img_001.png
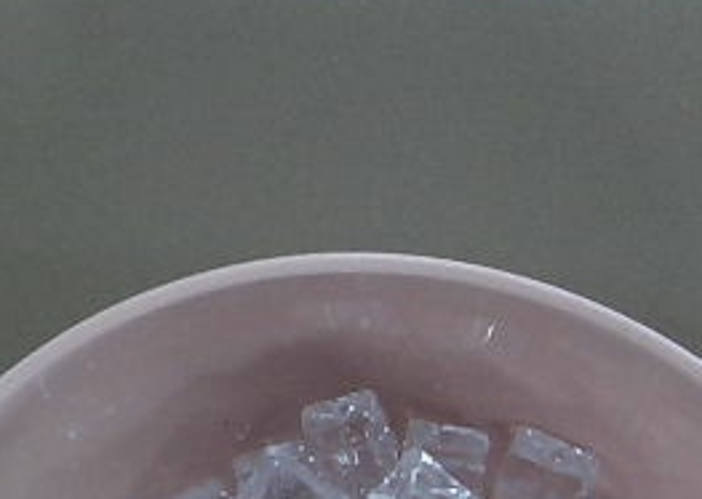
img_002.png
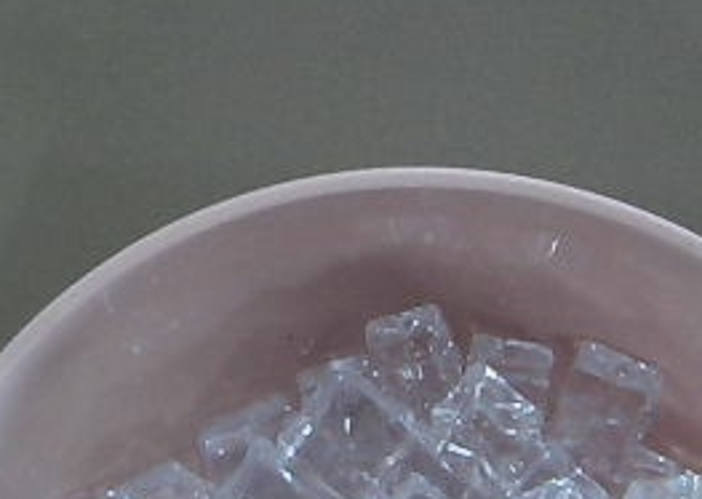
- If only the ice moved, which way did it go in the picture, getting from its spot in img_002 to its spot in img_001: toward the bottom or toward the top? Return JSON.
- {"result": "toward the bottom"}
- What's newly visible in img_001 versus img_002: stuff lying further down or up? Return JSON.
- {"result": "up"}
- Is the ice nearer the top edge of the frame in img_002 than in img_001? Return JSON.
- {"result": "yes"}
